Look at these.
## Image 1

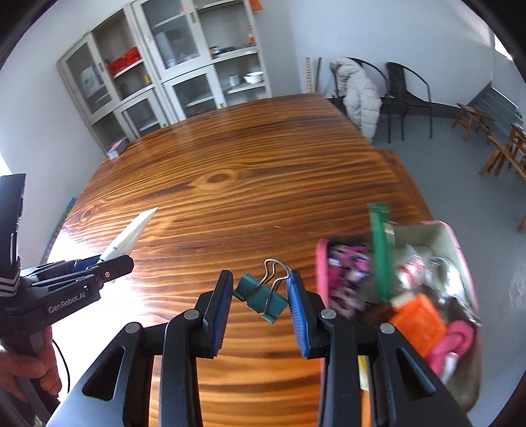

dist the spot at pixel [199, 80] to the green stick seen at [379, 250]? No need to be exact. 1.64 m
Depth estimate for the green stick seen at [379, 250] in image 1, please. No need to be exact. 0.17 m
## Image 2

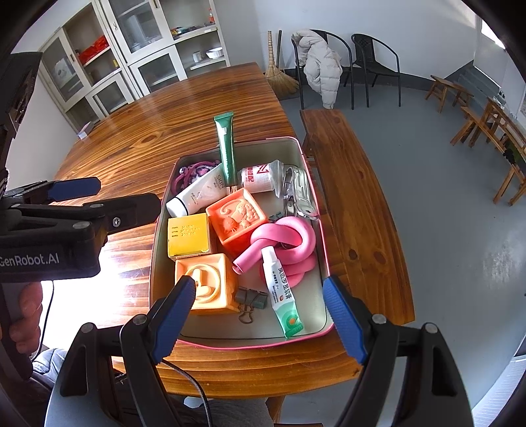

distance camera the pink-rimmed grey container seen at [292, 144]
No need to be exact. 0.25 m
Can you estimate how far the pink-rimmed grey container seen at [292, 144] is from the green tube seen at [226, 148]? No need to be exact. 0.09 m
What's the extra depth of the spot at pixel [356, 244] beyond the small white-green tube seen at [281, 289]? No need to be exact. 0.34 m
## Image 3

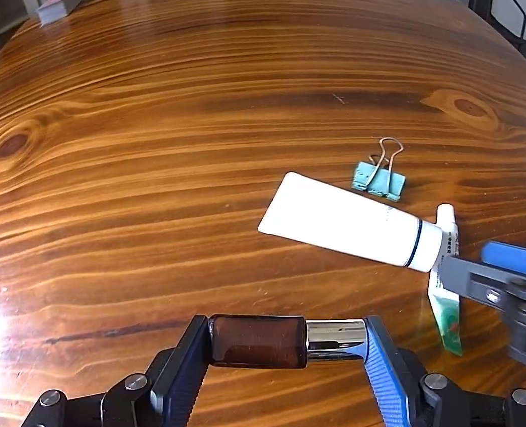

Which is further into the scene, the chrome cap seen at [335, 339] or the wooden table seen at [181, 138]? The wooden table
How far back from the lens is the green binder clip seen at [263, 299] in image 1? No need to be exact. 0.11 m
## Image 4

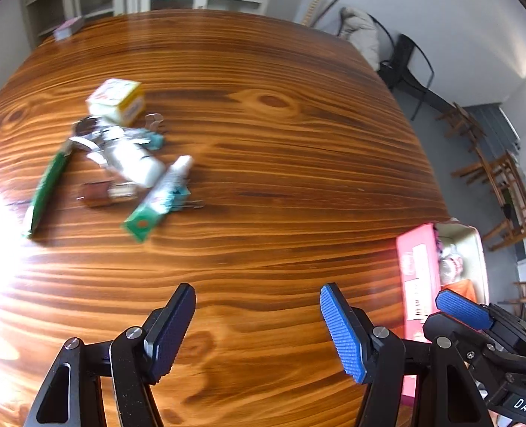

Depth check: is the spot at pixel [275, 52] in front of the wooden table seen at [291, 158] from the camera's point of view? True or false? False
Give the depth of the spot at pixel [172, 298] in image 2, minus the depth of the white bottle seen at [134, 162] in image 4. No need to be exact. -0.09 m
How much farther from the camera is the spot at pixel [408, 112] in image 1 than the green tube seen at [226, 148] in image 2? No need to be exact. 1.47 m
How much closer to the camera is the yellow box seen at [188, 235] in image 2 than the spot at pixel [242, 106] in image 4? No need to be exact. 0.08 m
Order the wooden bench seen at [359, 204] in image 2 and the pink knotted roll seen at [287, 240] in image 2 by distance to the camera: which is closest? The pink knotted roll
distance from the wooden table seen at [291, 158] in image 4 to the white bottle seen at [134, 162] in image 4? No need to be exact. 0.17 m
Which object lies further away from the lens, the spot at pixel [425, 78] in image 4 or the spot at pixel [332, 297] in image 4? The spot at pixel [425, 78] in image 4
